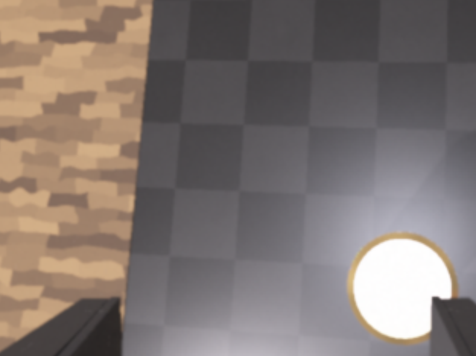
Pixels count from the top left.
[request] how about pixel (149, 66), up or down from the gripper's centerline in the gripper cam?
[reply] Up.
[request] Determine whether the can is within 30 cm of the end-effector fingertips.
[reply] Yes.
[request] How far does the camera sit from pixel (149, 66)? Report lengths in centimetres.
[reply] 50.2 cm.
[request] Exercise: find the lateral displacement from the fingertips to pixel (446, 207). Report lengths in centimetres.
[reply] 9.5 cm to the right.
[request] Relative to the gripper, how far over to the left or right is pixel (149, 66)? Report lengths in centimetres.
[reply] 11.7 cm to the left.
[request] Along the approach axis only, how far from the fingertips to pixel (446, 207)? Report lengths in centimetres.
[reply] 30.6 cm.
